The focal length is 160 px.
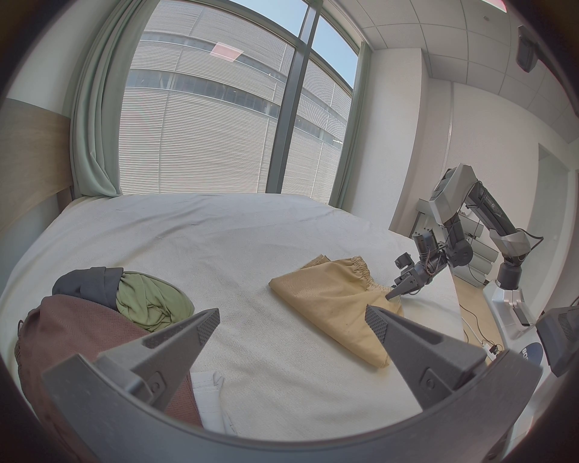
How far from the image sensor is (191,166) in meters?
0.989

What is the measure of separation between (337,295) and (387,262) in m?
0.372

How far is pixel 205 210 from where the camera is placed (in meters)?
0.668

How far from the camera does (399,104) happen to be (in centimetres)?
134.3

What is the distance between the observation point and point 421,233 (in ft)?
0.957

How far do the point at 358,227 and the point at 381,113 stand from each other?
1.777 m

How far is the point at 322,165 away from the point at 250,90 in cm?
116.1

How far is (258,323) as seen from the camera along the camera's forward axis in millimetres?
235

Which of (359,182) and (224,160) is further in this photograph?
(359,182)

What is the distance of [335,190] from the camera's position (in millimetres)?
2000

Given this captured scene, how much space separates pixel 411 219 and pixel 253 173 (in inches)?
90.43

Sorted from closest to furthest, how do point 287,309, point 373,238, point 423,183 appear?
point 287,309 → point 373,238 → point 423,183

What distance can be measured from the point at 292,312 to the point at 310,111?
6.008 ft

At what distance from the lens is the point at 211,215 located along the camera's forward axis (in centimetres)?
62.9

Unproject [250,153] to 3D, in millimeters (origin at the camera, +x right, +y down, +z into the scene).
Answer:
(-348, -701, 1293)

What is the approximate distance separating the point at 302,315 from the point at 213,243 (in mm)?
319

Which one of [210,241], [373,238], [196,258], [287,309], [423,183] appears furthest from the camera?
[423,183]

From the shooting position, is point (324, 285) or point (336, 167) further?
point (336, 167)

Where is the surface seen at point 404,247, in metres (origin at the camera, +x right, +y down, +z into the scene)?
(0.627, 0.087, 0.732)

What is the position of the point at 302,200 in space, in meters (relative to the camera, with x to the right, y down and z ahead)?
(0.124, -0.292, 1.426)

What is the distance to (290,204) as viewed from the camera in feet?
3.696

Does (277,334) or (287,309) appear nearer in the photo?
(277,334)

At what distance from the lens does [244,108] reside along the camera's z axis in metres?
1.061
